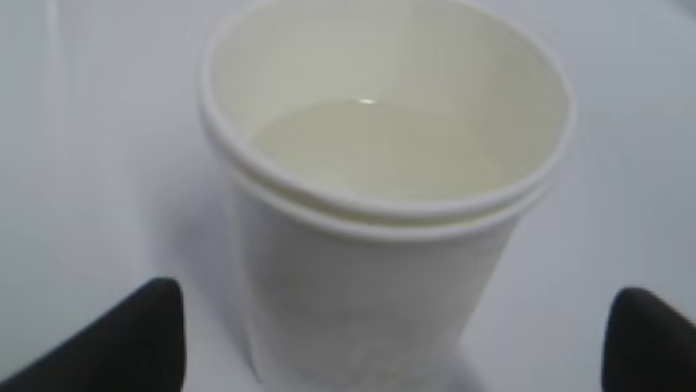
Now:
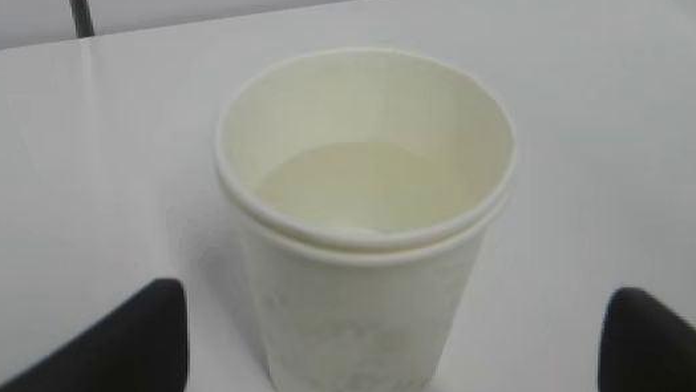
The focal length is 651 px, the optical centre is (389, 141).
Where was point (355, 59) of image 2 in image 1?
[367, 0]
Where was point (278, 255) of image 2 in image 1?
[277, 224]
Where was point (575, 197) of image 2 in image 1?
[589, 177]
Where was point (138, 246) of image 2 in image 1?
[105, 213]
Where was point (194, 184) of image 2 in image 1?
[171, 146]
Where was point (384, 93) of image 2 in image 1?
[399, 43]
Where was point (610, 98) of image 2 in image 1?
[622, 75]
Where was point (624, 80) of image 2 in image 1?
[636, 57]
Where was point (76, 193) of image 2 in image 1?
[35, 151]
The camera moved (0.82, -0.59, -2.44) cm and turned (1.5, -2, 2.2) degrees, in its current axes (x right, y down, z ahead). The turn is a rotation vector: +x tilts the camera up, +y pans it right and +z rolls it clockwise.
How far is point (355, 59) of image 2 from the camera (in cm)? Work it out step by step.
Match in image 1: (367, 0)
Lens distortion: small
Without the rotation = (367, 0) rotated by (-1.5, 2, -2.2) degrees = (385, 18)
Parallax in y = 18 − 59 = -41 px
Pixels from centre = 18 − 141 = -123 px
Depth = (focal length × move down − pixels from centre × move ahead) ÷ parallax = (651 × (-0.59) − (-123) × (-2.44)) ÷ (-41) = (-384.09 − 300.12) ÷ (-41) = -684.21 ÷ (-41) = 16.7 cm
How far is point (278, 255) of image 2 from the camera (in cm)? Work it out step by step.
Match in image 1: (277, 224)
Lens distortion: small
Without the rotation = (277, 224) rotated by (-1.5, 2, -2.2) degrees = (303, 245)
Parallax in x = 303 − 278 = 25 px
Pixels from centre = 303 − 389 = -86 px
Depth = (focal length × move right − pixels from centre × move ahead) ÷ parallax = (651 × 0.82 − (-86) × (-2.44)) ÷ 25 = (533.82 − 209.84) ÷ 25 = 323.98 ÷ 25 = 13.0 cm
